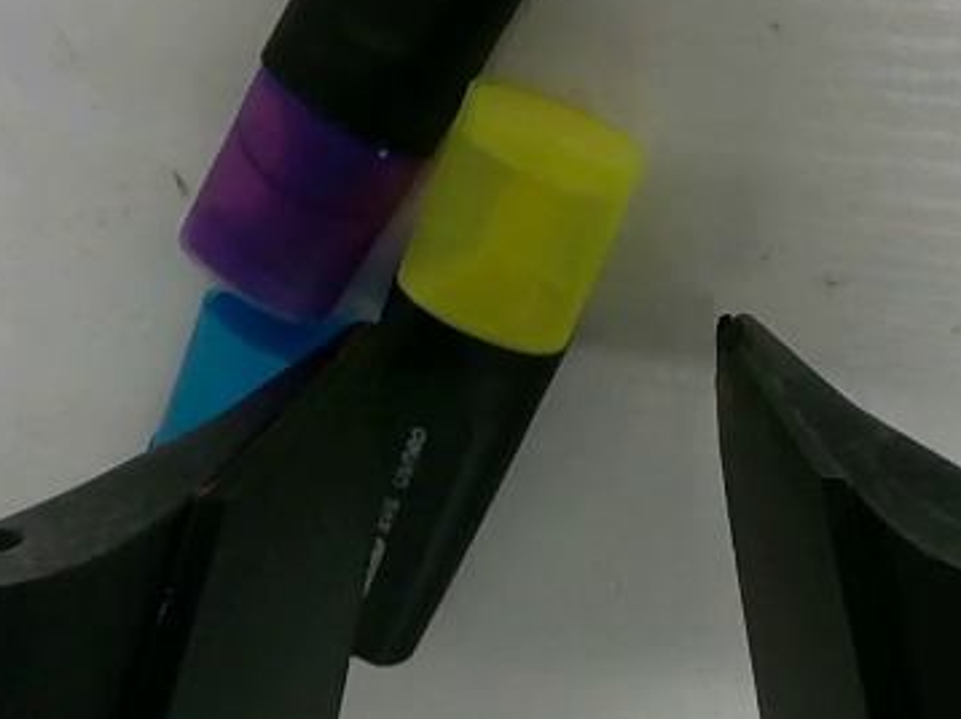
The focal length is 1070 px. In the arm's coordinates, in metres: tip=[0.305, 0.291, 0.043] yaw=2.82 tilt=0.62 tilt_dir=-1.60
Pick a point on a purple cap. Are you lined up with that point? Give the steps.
Purple cap: at (296, 202)
Spot straight below the gripper: (557, 334)
Gap right in the picture ~ -0.035 m
Gap up in the picture ~ 0.020 m
Picture right, in the arm's axes = (cos(yaw), sin(yaw)) = (cos(2.82), sin(2.82)) = (-0.949, 0.316)
Picture up, in the arm's axes = (-sin(yaw), cos(yaw)) = (-0.316, -0.949)
Move = gap right * picture right + gap up * picture up = -0.035 * (-0.949, 0.316) + 0.020 * (-0.316, -0.949) = (0.027, -0.030) m
Goal = tip + move = (0.305, 0.291) + (0.027, -0.030) = (0.332, 0.261) m
Length of the move = sqrt(0.027**2 + (-0.030)**2) = 0.040 m
Lined up (within 0.02 m)? 0.040 >= 0.02, so no
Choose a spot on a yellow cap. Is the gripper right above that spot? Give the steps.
Yellow cap: at (535, 181)
Spot straight below the gripper: (557, 334)
Gap right in the picture ~ -0.002 m
Gap up in the picture ~ 0.024 m
Picture right, in the arm's axes = (cos(yaw), sin(yaw)) = (cos(2.82), sin(2.82)) = (-0.949, 0.316)
Picture up, in the arm's axes = (-sin(yaw), cos(yaw)) = (-0.316, -0.949)
Move = gap right * picture right + gap up * picture up = -0.002 * (-0.949, 0.316) + 0.024 * (-0.316, -0.949) = (-0.006, -0.023) m
Goal = tip + move = (0.305, 0.291) + (-0.006, -0.023) = (0.299, 0.268) m
Length of the move = sqrt((-0.006)**2 + (-0.023)**2) = 0.024 m
Lined up (within 0.02 m)? 0.024 >= 0.02, so no
